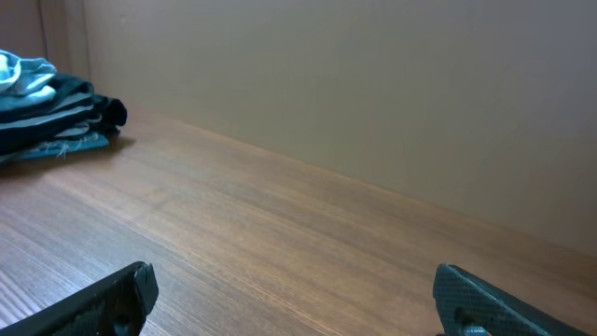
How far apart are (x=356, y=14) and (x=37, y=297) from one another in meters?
0.593

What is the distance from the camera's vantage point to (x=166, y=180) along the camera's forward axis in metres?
0.525

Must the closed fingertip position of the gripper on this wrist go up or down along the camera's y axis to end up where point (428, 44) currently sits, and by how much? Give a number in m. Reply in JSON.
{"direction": "up", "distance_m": 0.241}

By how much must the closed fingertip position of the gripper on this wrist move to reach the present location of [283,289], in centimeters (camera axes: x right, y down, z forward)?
(-1.4, 10.4, 24.8)

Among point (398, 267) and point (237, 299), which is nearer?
point (237, 299)

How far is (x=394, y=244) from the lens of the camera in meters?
0.454

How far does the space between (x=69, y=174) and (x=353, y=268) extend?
1.563 ft

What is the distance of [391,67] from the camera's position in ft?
1.784

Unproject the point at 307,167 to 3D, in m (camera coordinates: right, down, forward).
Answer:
(0.026, 0.001, 0.663)

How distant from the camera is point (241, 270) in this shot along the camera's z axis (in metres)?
0.360

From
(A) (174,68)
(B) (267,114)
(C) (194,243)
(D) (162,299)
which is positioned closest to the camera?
(D) (162,299)

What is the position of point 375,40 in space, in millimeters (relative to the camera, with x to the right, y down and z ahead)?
(143, -227, 540)

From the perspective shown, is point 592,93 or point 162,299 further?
point 592,93

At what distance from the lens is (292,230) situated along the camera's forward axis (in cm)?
44.8

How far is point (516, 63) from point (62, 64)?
44.03 inches

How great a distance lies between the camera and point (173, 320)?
0.943 feet

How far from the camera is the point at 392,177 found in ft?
2.007

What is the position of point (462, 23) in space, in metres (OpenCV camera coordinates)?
(0.264, -0.227, 0.476)

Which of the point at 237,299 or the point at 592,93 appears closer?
the point at 237,299

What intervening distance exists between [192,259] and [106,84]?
31.58 inches

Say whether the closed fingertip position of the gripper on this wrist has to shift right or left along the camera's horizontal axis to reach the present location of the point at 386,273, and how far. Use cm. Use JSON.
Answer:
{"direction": "right", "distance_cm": 11.8}

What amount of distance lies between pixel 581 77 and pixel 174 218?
62.0 centimetres

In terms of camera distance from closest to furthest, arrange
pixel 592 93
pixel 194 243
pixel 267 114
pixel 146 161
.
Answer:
pixel 194 243 < pixel 592 93 < pixel 146 161 < pixel 267 114

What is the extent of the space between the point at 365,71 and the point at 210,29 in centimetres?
37.4

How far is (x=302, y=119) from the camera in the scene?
659mm

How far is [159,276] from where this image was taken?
33.3cm

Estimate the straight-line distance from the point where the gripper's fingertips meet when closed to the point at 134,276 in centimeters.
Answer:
4.6
